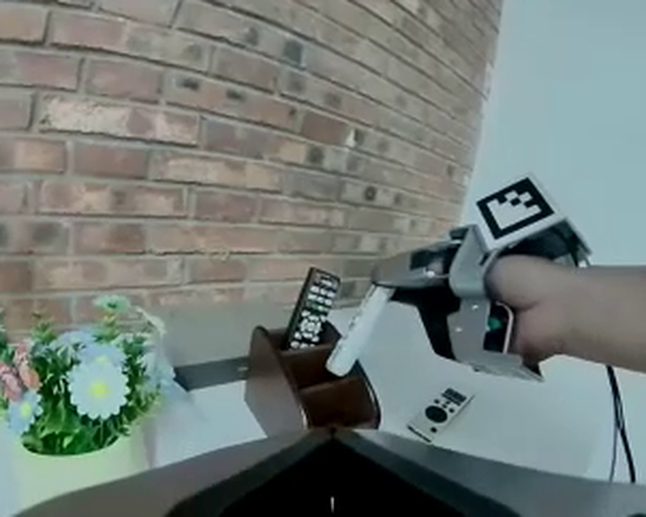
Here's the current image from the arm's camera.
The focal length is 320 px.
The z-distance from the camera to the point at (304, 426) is 29.3 cm.
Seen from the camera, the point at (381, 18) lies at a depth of 61.0 cm.
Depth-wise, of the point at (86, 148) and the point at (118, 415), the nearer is the point at (118, 415).
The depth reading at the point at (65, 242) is 40.9 cm.
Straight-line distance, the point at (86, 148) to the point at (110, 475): 41.6 cm.
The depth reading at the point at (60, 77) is 34.0 cm.
